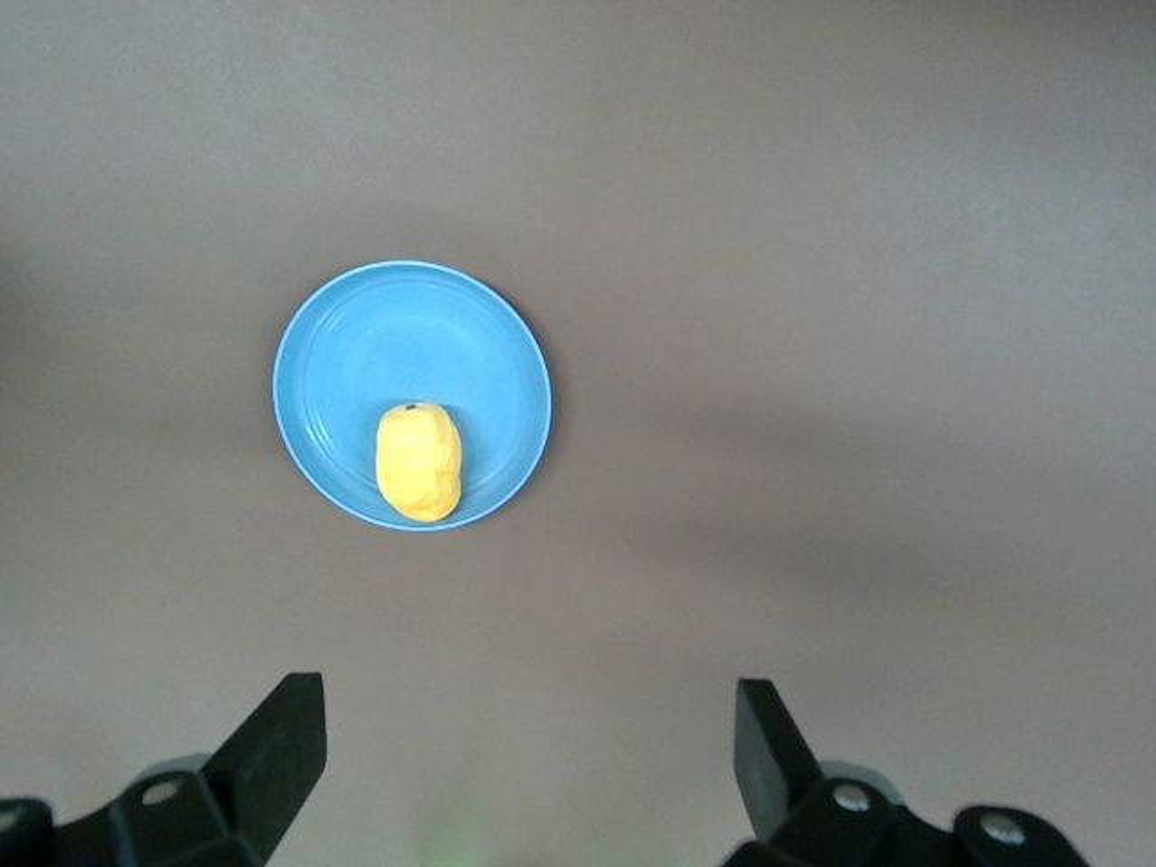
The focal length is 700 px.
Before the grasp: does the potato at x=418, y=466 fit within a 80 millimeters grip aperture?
yes
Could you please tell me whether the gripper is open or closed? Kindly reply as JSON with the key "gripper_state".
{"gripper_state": "open"}
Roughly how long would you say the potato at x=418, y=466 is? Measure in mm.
85
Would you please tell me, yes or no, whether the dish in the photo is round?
Yes, the dish is round.
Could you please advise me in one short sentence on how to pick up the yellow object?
Please grasp it gently around its narrower sides and lift it straight up.
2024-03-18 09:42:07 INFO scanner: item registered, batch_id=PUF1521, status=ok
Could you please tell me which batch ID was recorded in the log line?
The recorded batch ID is PUF1521.
